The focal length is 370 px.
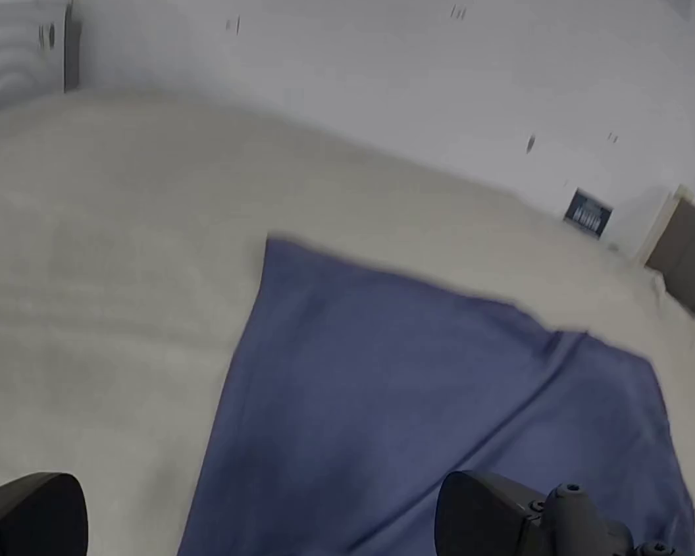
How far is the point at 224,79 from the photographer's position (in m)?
1.049

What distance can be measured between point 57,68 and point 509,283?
1.438m

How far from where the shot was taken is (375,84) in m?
1.030

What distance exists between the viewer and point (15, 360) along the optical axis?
212mm

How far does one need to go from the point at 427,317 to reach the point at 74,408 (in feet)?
1.208

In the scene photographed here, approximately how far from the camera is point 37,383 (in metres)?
0.208

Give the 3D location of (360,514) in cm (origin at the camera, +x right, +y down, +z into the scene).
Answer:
(1.7, 16.4, 22.9)

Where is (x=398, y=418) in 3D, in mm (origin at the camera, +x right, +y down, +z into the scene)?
(47, 119, 307)

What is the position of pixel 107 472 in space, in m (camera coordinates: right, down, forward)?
(-0.152, 0.129, 0.186)

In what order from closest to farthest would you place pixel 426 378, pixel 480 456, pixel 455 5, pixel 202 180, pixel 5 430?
1. pixel 5 430
2. pixel 480 456
3. pixel 426 378
4. pixel 202 180
5. pixel 455 5

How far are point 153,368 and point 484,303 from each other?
40.2cm

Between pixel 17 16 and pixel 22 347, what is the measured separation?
113.1 centimetres

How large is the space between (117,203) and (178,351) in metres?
0.270

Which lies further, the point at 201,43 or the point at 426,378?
the point at 201,43

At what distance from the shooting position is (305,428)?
27.1 cm

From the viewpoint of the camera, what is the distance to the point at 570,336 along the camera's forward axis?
0.466 meters

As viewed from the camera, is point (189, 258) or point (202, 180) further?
point (202, 180)

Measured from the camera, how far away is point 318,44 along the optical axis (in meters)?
0.977

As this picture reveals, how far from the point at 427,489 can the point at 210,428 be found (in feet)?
0.573

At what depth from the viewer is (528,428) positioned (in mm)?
334

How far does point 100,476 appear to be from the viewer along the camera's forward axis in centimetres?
18.1

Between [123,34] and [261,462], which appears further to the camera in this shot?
[123,34]

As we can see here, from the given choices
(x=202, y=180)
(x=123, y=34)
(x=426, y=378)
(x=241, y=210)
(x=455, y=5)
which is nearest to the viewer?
(x=426, y=378)
